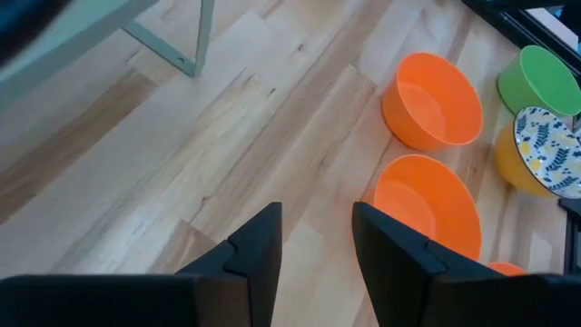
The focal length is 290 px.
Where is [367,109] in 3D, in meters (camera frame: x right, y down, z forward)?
(0.087, -0.067, 0.345)

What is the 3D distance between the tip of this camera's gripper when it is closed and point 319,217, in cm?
17.0

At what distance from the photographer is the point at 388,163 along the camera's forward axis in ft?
1.074

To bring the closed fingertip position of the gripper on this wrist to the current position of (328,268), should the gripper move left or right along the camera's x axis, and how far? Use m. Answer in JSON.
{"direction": "right", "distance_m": 0.022}

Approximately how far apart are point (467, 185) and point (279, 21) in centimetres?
30.2

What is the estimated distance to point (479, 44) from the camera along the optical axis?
18.87 inches

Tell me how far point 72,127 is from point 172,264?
0.136m

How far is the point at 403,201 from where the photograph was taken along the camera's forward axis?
0.311m

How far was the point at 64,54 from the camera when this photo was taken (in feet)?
0.402

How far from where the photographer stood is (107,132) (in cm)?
24.1

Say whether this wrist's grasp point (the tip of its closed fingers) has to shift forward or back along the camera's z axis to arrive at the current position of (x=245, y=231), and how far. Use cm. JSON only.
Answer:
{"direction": "back", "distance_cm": 3.0}

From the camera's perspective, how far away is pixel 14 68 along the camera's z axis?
0.109 meters

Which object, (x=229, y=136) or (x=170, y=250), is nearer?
(x=170, y=250)

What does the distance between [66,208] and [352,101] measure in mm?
288

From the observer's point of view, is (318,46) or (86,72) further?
(318,46)

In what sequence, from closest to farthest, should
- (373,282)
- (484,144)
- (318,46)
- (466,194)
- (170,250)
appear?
(373,282) < (170,250) < (466,194) < (318,46) < (484,144)

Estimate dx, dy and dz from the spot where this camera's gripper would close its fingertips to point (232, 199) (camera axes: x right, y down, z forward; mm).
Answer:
(-62, 10, 146)

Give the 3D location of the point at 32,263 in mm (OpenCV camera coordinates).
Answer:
(-175, 65, 196)

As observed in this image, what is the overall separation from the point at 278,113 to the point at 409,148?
162mm

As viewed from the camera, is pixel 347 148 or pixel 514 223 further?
pixel 514 223

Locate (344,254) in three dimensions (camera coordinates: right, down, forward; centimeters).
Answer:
(4.8, 8.2, 27.2)

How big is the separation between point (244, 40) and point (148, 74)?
0.359 ft

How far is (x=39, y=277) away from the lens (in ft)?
0.117

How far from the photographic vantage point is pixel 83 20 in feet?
0.407

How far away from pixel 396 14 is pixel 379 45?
81 millimetres

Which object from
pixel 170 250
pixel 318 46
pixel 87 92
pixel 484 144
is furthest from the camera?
pixel 484 144

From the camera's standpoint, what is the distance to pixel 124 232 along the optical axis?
22.0cm
